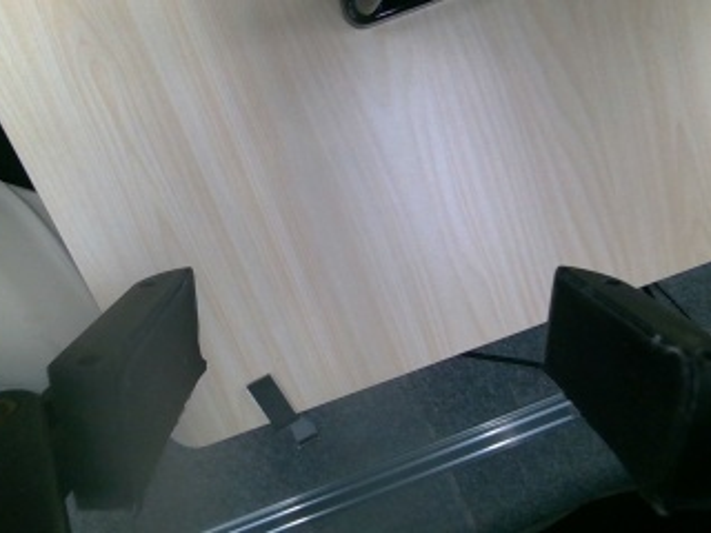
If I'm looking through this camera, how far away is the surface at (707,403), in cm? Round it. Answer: 7 cm
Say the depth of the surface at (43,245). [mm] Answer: 418 mm
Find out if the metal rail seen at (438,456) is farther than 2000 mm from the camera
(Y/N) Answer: N
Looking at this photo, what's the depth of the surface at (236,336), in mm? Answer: 353 mm
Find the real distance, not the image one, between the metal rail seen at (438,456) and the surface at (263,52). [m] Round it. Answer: 1.12 m
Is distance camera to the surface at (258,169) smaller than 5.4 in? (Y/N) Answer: N
